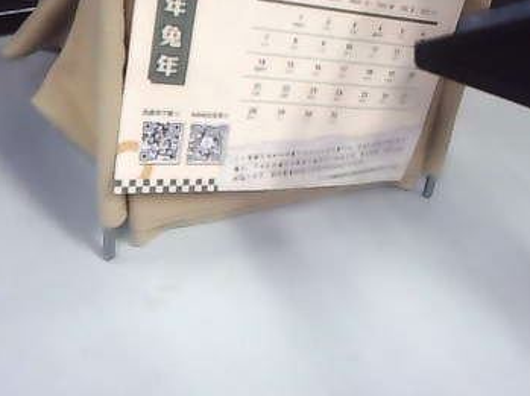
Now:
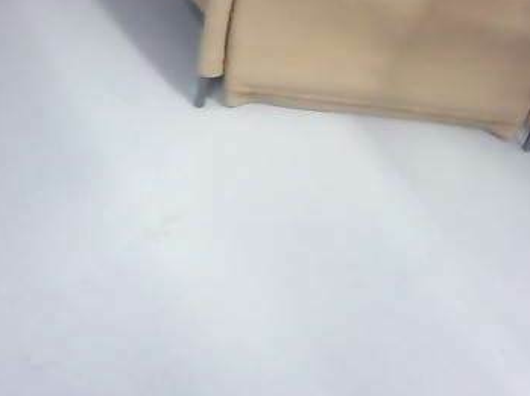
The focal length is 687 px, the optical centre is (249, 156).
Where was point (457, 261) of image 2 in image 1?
[447, 333]
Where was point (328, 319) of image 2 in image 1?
[320, 389]
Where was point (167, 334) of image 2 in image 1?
out of view
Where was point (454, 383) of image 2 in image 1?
out of view
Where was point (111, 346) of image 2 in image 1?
out of view
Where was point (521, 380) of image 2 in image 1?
out of view
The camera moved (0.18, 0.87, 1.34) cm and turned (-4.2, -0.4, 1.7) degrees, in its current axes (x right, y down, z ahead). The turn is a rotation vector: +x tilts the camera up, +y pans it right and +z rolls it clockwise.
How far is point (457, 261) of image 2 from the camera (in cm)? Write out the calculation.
Same point in image 1: (447, 333)
Lens distortion: small
Corrected for the turn = (447, 333) rotated by (4.2, 0.4, -1.7) degrees = (453, 275)
Disparity in y = 275 − 261 = 14 px
Pixels from centre = 275 − 156 = 119 px
Depth = (focal length × move down − pixels from centre × move ahead) / disparity = (687 × 0.87 − 119 × 1.34) / 14 = (597.69 − 159.46) / 14 = 438.23 / 14 = 31.3 cm
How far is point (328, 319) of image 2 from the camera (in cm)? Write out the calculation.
Same point in image 1: (320, 389)
Lens distortion: small
Corrected for the turn = (320, 389) rotated by (4.2, 0.4, -1.7) degrees = (329, 332)
Disparity in y = 332 − 319 = 13 px
Pixels from centre = 332 − 156 = 176 px
Depth = (focal length × move down − pixels from centre × move ahead) / disparity = (687 × 0.87 − 176 × 1.34) / 13 = (597.69 − 235.84) / 13 = 361.85 / 13 = 27.8 cm
